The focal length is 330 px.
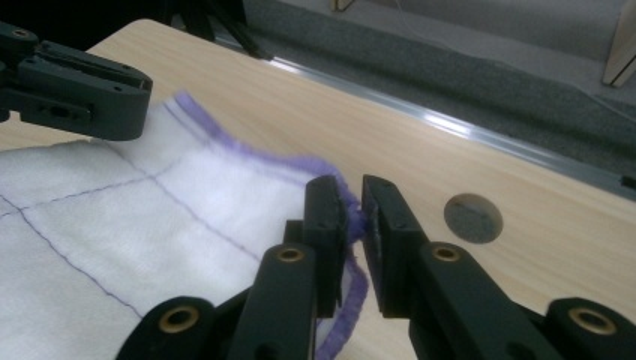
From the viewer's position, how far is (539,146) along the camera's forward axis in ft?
3.58

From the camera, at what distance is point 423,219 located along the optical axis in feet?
0.94

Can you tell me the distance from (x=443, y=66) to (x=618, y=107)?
612 millimetres

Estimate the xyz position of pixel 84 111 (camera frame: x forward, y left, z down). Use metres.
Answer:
(0.120, 0.087, -0.025)

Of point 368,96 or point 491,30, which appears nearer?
point 368,96

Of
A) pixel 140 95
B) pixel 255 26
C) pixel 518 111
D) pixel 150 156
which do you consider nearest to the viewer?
pixel 140 95

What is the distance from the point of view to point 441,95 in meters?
1.24

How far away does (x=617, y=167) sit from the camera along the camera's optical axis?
1.02 metres

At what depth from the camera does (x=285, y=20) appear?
5.197 feet

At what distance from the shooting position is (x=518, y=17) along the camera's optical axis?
1.46m

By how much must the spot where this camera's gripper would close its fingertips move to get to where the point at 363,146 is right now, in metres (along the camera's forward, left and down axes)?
(0.223, -0.039, -0.041)

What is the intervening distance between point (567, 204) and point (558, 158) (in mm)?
952

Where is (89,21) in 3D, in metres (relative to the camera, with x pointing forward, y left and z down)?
(1.033, 0.728, -0.505)

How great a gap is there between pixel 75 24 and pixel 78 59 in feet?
3.79

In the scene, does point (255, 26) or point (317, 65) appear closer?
point (317, 65)

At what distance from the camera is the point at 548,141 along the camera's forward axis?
3.592ft

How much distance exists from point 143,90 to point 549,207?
0.32 meters

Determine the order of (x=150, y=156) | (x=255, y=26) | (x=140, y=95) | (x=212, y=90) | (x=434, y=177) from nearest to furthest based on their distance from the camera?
1. (x=140, y=95)
2. (x=150, y=156)
3. (x=434, y=177)
4. (x=212, y=90)
5. (x=255, y=26)

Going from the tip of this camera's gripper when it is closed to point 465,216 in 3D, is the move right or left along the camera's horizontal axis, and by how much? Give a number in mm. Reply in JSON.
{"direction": "right", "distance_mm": 124}

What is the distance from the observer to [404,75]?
131.2 centimetres

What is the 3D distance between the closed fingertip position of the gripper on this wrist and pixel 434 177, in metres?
0.22

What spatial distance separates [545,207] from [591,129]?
1.11m

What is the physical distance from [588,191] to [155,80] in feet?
1.60

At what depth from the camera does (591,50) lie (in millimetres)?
1310

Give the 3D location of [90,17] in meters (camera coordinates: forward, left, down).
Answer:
(1.031, 0.722, -0.519)

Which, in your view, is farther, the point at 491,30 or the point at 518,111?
the point at 491,30

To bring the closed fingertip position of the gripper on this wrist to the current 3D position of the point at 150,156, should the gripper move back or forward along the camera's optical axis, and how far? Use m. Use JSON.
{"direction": "forward", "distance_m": 0.056}
